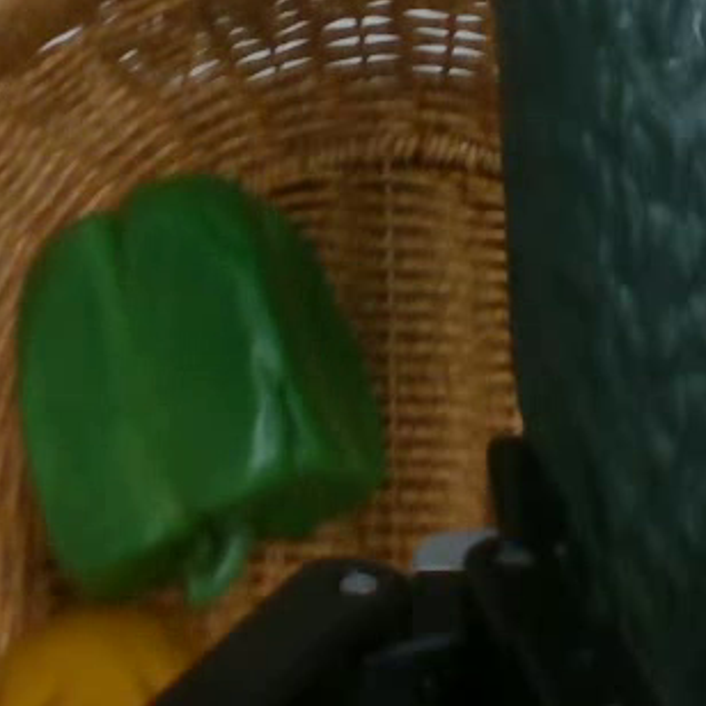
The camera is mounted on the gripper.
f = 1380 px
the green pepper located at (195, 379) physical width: 7.6 centimetres
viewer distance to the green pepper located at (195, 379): 28.1 centimetres
